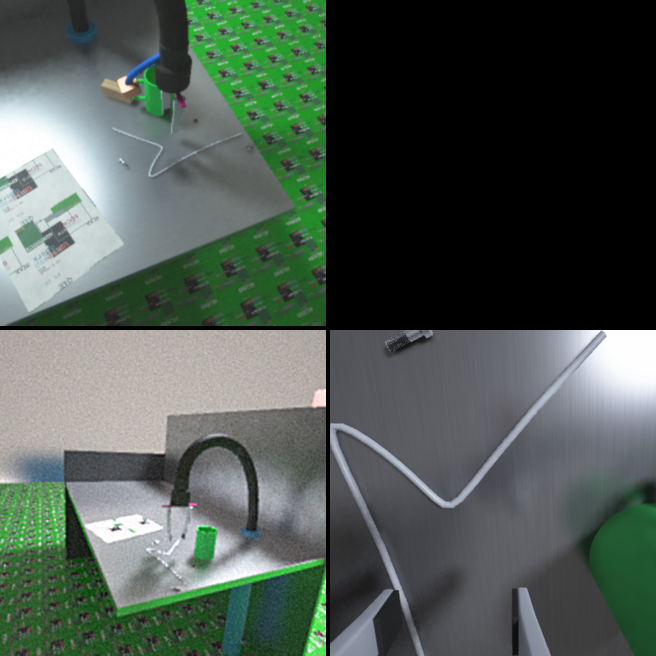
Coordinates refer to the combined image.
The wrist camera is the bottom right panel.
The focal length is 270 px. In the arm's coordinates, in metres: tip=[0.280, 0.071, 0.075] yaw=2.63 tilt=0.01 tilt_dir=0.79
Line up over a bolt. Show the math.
Bolt: at (410, 335)
Where the gripper would land: (476, 539)
Error right in the image ≈ -0.030 m
Error up in the image ≈ 0.122 m
Image right, in the arm's axes = (cos(yaw), sin(yaw)) = (cos(2.63), sin(2.63)) = (-0.872, 0.490)
Image up, in the arm's axes = (-sin(yaw), cos(yaw)) = (-0.490, -0.872)
Move = error right × image right + error up × image up = -0.030 × (-0.872, 0.490) + 0.122 × (-0.490, -0.872) = (-0.034, -0.121) m
Target = tip + move = (0.280, 0.071) + (-0.034, -0.121) = (0.246, -0.050) m
Distance to move = √((-0.034)² + (-0.121)²) = 0.126 m
Lined up to begin with (within 0.02 m)? 0.126 ≥ 0.02, so no
